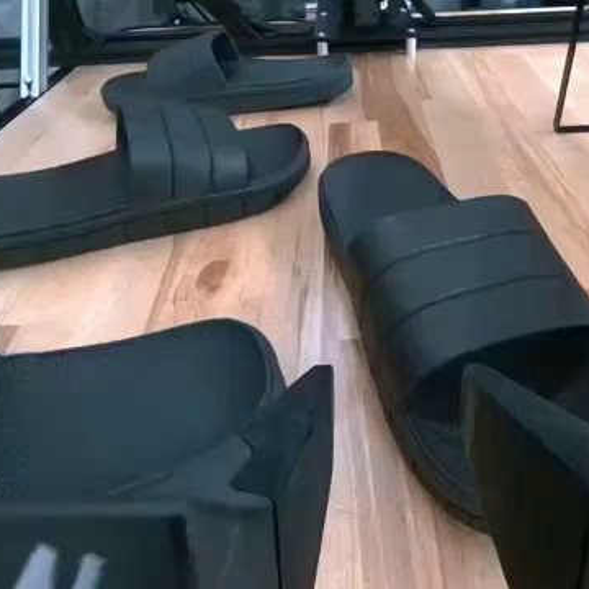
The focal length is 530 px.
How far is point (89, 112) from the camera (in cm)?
53.5
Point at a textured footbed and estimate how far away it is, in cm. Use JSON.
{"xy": [58, 424], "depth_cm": 20.5}
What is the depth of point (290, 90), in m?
0.50
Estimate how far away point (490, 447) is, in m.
0.09
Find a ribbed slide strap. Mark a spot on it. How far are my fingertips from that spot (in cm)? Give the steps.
Where the fingertips would meet: at (405, 384), depth ≈ 10.9 cm
Ribbed slide strap: at (182, 149), depth ≈ 33.2 cm
Ahead = object depth − fingertip depth = 33.2 − 10.9 = 22.3 cm
Right of the fingertips ≈ -11.8 cm
Down from the fingertips ≈ -10.9 cm
Total distance = √(ahead² + right² + down²) = √(22.3² + (-11.8)² + (-10.9)²) = 27.5 cm
